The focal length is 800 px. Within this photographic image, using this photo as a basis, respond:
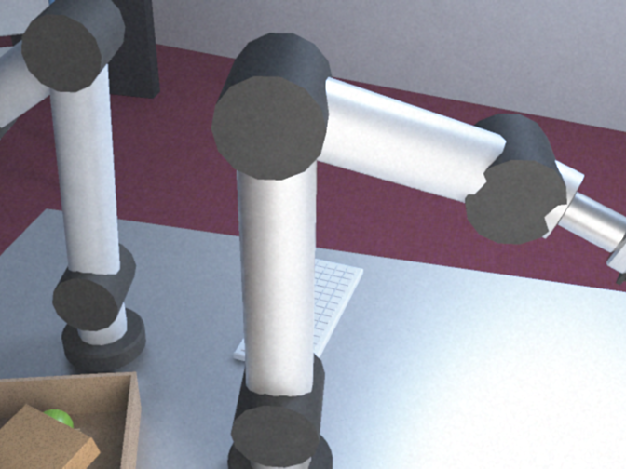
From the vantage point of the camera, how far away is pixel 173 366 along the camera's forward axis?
4.191ft

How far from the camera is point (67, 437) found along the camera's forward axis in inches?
39.94

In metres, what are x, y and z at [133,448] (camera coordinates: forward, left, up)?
(1.092, 0.248, -0.295)

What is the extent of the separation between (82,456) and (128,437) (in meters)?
0.070

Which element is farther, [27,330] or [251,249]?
[27,330]

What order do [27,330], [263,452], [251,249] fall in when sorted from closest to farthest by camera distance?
[251,249], [263,452], [27,330]

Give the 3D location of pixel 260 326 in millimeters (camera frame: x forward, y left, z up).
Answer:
(910, 60, -105)

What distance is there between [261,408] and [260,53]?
0.424 metres

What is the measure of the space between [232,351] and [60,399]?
0.287 m

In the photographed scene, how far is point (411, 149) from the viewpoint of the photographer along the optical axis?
0.829 metres

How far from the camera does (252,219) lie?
0.834 metres

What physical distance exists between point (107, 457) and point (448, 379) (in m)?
0.533

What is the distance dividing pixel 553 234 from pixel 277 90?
2.206m

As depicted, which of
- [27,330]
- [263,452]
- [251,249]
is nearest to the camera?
[251,249]

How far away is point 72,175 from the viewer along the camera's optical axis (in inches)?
43.07

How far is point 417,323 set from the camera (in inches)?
54.43

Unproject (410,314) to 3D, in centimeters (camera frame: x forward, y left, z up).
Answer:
(140.1, -16.9, -14.0)

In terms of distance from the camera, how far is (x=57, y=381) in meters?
1.143

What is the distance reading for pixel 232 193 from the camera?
295.9 cm

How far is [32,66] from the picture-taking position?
99.0 cm

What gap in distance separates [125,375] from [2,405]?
0.191m

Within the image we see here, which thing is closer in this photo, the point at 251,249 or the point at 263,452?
the point at 251,249

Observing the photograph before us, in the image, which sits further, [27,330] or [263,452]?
[27,330]
